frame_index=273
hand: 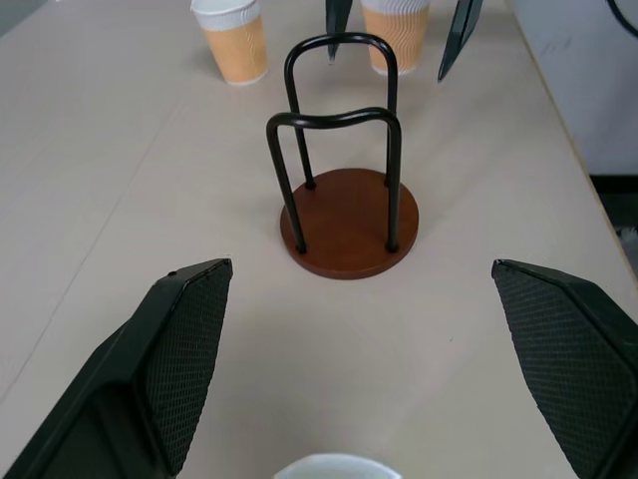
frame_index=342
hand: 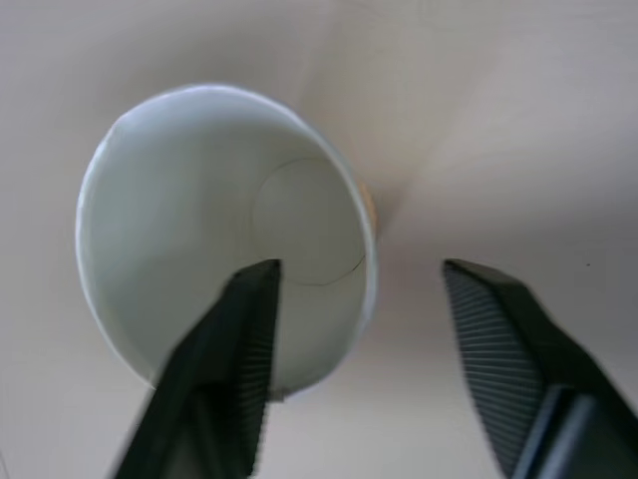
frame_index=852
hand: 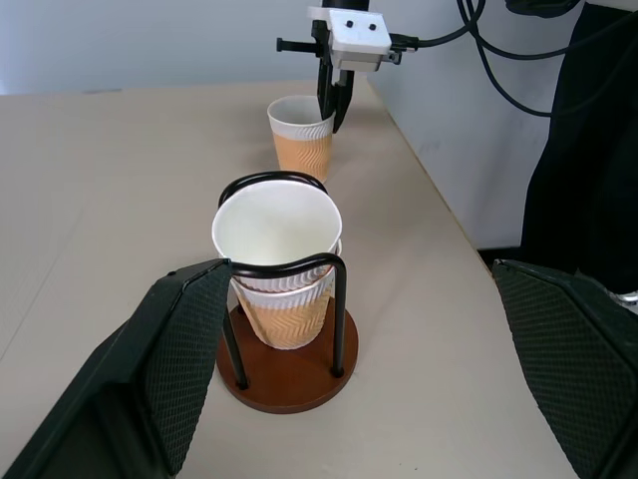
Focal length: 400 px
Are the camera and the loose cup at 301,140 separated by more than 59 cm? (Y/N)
N

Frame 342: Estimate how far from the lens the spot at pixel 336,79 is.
around 16.3 cm

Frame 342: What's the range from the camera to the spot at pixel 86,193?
around 10.0 cm

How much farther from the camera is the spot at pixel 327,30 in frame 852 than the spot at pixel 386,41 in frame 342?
16.2 cm

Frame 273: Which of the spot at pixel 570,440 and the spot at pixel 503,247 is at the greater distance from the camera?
the spot at pixel 503,247

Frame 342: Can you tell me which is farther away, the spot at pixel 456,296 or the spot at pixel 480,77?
the spot at pixel 480,77

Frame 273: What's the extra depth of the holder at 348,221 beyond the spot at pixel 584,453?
around 21.1 cm

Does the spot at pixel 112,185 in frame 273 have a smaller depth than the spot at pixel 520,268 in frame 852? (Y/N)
N

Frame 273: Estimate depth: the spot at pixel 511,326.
around 9.6 cm

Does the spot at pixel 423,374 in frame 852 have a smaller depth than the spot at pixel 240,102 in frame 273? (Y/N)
Y

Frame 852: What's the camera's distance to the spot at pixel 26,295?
around 32.4 cm

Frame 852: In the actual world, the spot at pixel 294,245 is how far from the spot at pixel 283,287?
around 6.6 cm

